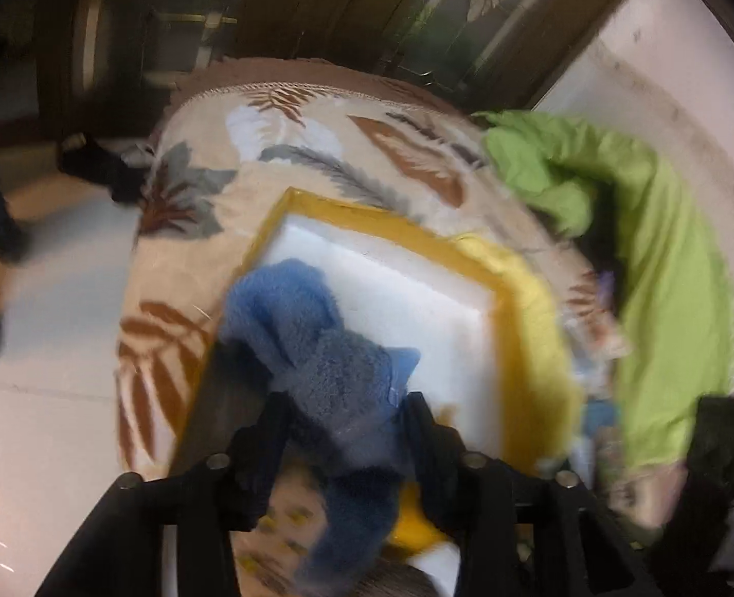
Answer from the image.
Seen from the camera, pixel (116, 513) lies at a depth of 4 cm.
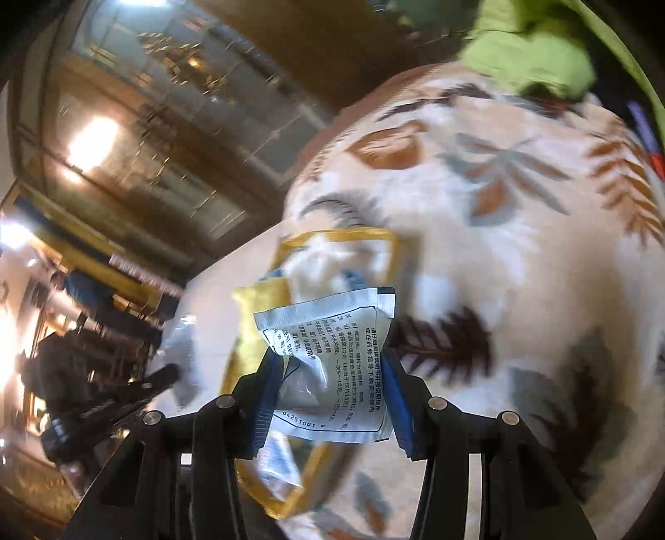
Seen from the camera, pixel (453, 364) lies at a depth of 18 cm.
